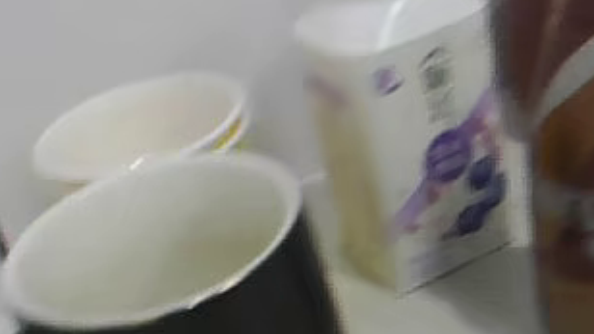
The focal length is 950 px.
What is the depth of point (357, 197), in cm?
34.2
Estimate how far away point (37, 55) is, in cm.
36.4
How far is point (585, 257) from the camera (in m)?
0.273
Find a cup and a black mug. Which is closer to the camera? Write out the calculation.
Cup: at (134, 126), depth: about 33.7 cm
Black mug: at (172, 242), depth: about 28.4 cm
Comparison: 28.4 < 33.7
Closer: black mug
